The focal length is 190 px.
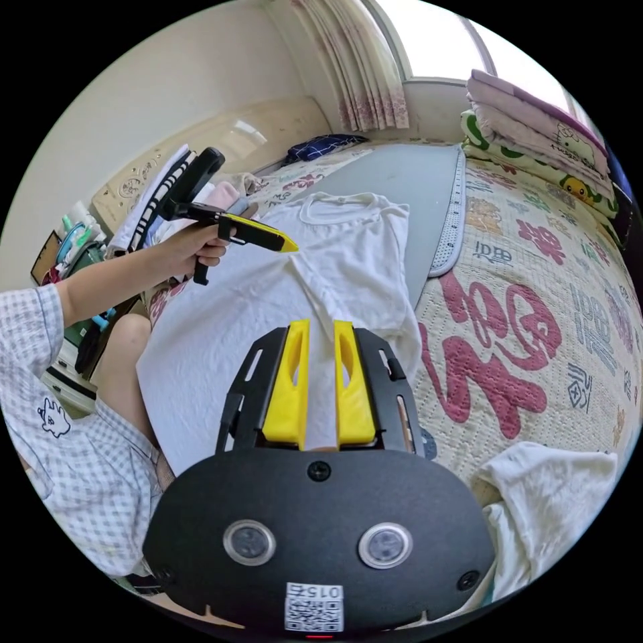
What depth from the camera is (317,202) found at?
0.591 meters

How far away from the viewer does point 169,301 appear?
1.895 feet

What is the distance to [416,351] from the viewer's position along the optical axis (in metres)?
0.259

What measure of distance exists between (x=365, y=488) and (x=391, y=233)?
46.2cm

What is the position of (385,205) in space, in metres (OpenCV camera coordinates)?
(0.182, -0.342, 0.459)

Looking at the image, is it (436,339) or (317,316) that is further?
(317,316)

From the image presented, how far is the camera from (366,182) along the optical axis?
2.020 feet

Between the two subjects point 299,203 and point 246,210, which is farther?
point 246,210

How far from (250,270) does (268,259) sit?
56 millimetres

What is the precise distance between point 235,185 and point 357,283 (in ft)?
4.223

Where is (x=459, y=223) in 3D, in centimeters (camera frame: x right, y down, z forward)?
(35.5, -26.5, 36.9)

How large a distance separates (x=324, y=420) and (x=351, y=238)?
0.383m

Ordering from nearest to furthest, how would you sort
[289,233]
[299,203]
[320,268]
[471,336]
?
[471,336]
[320,268]
[289,233]
[299,203]

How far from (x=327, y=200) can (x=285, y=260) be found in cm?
32.1

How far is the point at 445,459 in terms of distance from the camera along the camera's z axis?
0.584 feet

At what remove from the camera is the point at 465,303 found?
0.274 m

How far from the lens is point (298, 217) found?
0.561 metres

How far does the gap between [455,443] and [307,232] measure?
1.834 feet

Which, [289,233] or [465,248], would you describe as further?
[289,233]

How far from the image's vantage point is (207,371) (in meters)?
0.331

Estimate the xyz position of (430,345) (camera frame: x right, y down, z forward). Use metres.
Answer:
(0.167, 0.029, 0.262)

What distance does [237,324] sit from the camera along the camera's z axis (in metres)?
0.372

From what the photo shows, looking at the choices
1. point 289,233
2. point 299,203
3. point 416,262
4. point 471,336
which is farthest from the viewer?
point 299,203
